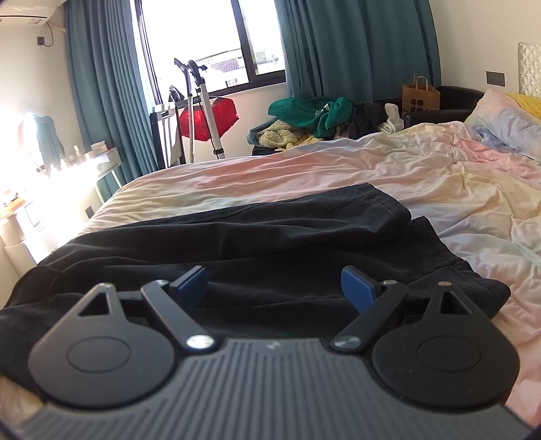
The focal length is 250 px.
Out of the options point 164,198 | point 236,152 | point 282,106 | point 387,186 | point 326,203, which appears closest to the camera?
point 326,203

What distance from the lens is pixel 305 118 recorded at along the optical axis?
65.19 inches

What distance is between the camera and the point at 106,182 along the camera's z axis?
201.3 cm

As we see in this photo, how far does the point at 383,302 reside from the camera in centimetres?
7.7

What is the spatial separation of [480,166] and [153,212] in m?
0.951

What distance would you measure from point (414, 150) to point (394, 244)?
0.473 meters

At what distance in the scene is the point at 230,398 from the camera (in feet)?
0.130

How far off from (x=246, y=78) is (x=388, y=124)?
1.263 meters

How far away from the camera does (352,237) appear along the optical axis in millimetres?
349

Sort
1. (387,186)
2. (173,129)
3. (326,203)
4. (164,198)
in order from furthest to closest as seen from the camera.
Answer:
(173,129) → (164,198) → (387,186) → (326,203)

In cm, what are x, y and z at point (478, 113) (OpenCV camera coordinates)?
(91.4, -44.2, 79.2)

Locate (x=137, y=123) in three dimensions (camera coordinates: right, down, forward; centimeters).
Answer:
(-120.2, -76.3, 184.0)

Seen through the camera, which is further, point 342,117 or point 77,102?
point 77,102

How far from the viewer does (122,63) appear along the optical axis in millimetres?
1591

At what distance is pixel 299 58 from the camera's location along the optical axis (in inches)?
64.38

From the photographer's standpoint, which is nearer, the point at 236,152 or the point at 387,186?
the point at 387,186

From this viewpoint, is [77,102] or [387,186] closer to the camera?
[387,186]

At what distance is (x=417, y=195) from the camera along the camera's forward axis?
475mm

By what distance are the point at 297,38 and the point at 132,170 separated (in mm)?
1785

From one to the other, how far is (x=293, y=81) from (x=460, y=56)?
139.0 centimetres

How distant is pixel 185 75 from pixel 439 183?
1425 mm

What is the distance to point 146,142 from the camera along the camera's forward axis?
6.283 feet

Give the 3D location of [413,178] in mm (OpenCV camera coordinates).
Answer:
(341, -83, 555)
